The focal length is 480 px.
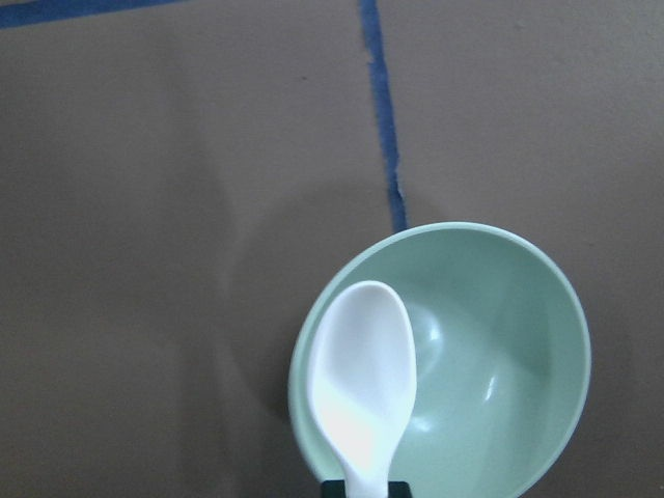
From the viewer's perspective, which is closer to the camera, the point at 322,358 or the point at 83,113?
the point at 322,358

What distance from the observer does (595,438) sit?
0.963ft

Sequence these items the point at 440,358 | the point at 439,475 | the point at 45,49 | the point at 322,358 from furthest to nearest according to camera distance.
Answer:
the point at 440,358
the point at 439,475
the point at 45,49
the point at 322,358

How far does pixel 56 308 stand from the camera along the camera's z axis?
236mm

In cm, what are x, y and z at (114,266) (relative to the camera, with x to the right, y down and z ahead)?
(-10.7, 0.7, 23.8)

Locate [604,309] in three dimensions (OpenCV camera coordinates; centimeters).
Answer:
(16.1, 3.4, 28.5)

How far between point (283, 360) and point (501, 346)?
0.118m

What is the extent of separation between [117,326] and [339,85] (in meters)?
0.166

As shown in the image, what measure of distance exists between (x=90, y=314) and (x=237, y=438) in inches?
3.89

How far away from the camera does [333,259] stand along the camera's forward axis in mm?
257

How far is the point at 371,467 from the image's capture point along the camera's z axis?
0.456 ft

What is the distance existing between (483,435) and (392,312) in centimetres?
13.8

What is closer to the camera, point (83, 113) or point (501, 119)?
point (83, 113)

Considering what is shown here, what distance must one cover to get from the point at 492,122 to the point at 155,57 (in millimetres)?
176

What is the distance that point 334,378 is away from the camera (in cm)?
15.0

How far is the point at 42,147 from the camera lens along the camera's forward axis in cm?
22.7

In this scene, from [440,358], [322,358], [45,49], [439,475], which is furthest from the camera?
[440,358]

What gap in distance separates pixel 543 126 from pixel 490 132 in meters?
0.031

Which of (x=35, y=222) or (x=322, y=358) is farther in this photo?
(x=35, y=222)

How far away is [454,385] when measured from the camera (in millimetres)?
266

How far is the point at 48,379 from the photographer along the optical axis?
0.239m

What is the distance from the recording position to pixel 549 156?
0.884ft

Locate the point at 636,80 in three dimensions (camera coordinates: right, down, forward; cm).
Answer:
(17.2, -9.7, 27.2)
